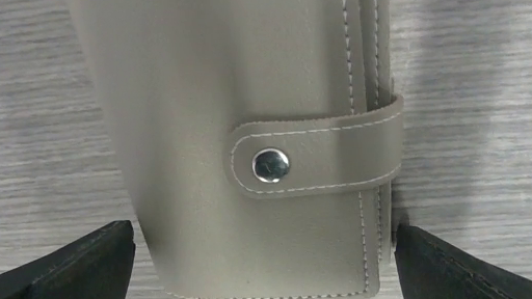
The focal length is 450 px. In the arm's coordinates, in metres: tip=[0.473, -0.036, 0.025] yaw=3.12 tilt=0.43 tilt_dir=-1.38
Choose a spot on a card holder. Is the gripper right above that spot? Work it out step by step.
Card holder: pixel (233, 24)
Where the gripper would land: (261, 232)
Gap right in the picture ≈ -0.004 m
Gap up in the picture ≈ 0.068 m
Picture right, in the arm's axes = (cos(yaw), sin(yaw)) = (cos(3.12), sin(3.12)) = (-1.000, 0.022)
Picture up, in the arm's axes = (-sin(yaw), cos(yaw)) = (-0.022, -1.000)
Move = gap right × picture right + gap up × picture up = -0.004 × (-1.000, 0.022) + 0.068 × (-0.022, -1.000) = (0.003, -0.068) m
Target = tip + move = (0.473, -0.036) + (0.003, -0.068) = (0.476, -0.104) m
Distance to move = √(0.003² + (-0.068)²) = 0.068 m
Lined up (within 0.02 m)? 0.068 ≥ 0.02, so no
